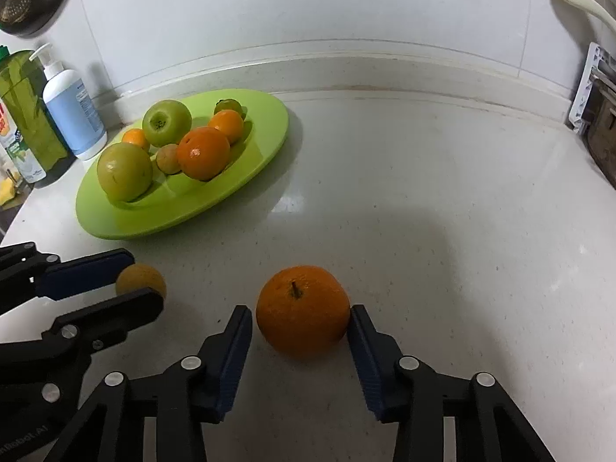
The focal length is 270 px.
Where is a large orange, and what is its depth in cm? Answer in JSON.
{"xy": [301, 306], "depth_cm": 10.2}
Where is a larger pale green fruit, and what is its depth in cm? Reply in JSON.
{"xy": [123, 167], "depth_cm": 17.1}
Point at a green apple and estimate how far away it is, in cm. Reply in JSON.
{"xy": [167, 120], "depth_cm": 21.2}
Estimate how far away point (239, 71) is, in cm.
27.8
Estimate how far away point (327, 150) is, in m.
0.217
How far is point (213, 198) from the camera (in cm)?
16.6
